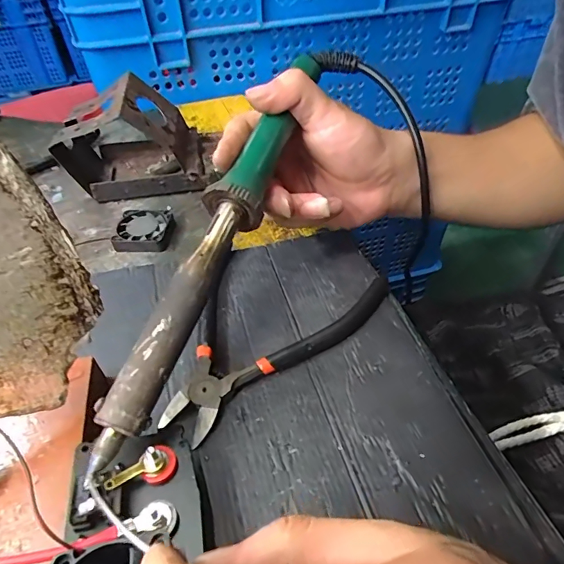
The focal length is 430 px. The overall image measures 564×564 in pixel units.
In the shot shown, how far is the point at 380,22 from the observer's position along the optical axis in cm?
54.4

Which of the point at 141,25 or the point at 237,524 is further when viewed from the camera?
the point at 141,25

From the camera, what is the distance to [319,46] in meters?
0.55

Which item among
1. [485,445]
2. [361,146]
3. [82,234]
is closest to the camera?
[485,445]

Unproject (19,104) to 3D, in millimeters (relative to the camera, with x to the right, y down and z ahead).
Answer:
(-855, -579, 1460)

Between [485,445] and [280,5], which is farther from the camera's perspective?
[280,5]

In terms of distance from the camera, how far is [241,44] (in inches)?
20.56

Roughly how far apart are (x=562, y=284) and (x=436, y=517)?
3.777 ft

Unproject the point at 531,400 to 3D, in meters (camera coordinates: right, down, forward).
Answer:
(0.195, 0.093, 0.331)

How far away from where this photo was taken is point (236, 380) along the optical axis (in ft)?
0.79

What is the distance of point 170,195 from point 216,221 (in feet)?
0.60

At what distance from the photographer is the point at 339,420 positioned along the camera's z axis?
228 millimetres

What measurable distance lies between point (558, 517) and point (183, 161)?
1.239ft

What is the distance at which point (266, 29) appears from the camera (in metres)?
0.52

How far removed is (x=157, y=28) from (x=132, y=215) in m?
0.26

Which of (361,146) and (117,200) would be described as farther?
(117,200)

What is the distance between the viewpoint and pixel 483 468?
0.20m

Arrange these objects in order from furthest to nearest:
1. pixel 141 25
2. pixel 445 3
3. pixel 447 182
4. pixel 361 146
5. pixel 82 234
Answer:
pixel 445 3 > pixel 141 25 > pixel 82 234 > pixel 447 182 > pixel 361 146

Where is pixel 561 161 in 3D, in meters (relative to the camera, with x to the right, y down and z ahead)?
(0.225, -0.096, 0.345)

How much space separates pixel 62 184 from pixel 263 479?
0.33 m

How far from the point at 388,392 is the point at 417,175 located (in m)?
0.15

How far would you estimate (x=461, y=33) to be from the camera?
578mm

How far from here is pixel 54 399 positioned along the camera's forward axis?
0.20 m
